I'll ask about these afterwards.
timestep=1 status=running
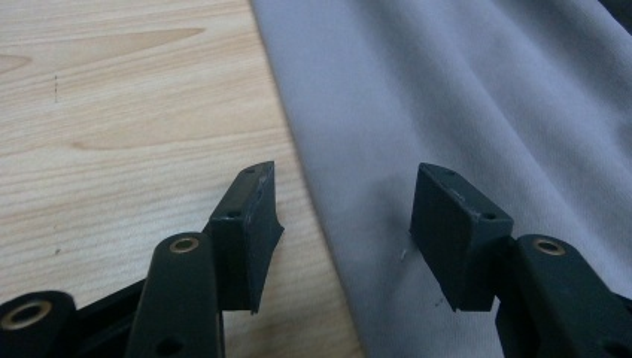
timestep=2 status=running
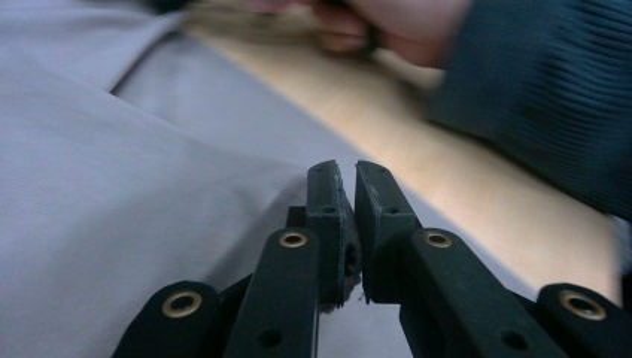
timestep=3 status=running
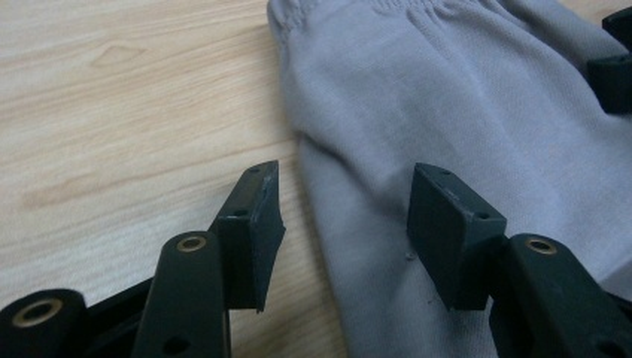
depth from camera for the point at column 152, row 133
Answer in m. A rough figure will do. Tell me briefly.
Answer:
Roughly 0.12 m from the viewpoint.
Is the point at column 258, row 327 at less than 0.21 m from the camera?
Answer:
yes
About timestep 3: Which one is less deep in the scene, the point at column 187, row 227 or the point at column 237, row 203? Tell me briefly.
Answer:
The point at column 237, row 203 is closer.
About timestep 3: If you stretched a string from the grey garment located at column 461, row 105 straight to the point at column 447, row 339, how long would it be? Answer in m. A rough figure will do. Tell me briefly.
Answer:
0.08 m
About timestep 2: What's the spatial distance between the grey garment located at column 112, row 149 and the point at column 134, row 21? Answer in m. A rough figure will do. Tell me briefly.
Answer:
I get 0.10 m.
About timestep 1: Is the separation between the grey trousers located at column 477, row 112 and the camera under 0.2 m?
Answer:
yes
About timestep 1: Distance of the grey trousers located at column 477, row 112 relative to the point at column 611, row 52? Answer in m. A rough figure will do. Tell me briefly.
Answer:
It comes to 0.08 m.
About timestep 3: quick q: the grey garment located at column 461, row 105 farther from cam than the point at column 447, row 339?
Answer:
yes
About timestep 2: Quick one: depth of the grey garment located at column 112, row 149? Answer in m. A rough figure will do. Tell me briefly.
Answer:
The grey garment located at column 112, row 149 sits about 0.16 m away.
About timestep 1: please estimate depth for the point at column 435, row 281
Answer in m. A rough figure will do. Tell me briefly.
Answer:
Looks like 0.10 m.
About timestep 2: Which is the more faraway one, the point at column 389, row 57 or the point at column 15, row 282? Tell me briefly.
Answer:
The point at column 389, row 57 is further.
